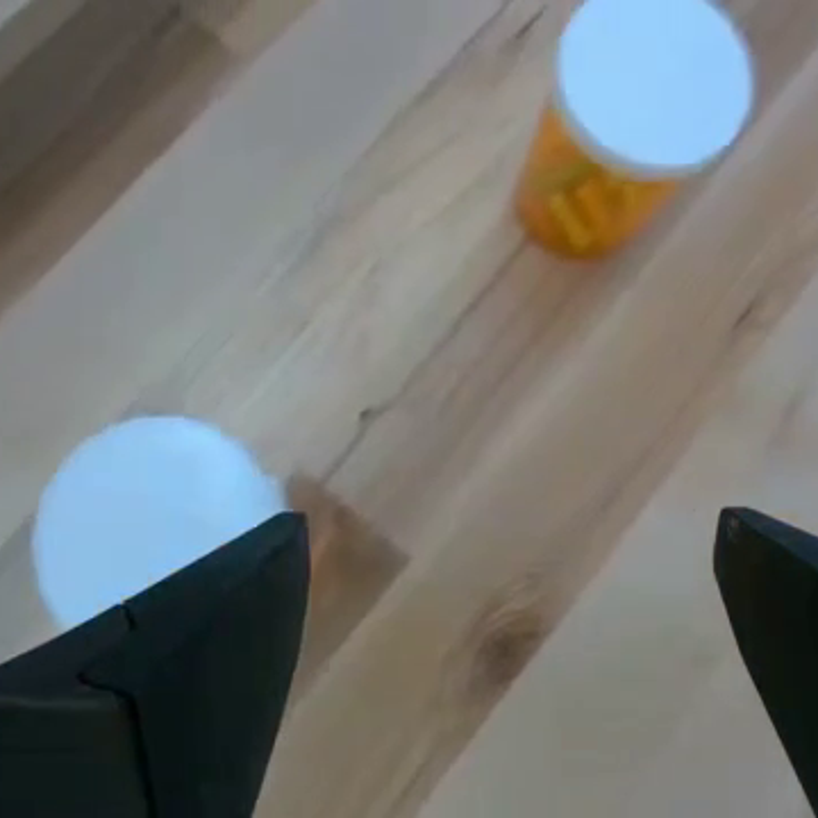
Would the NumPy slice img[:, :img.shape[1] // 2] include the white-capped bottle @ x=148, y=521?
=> yes
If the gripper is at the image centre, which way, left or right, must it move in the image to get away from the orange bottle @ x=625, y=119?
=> left
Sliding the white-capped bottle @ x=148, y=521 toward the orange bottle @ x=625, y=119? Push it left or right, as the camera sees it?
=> right
